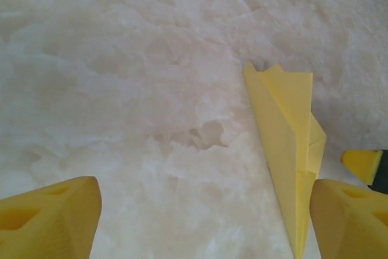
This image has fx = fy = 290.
1. Sideways, where's the plane @ (286,128) compared to the fingertips, in mm?
80 millimetres to the right
2. How far does the hand need to go straight ahead to be even with the plane @ (286,128), in mm?
173 millimetres
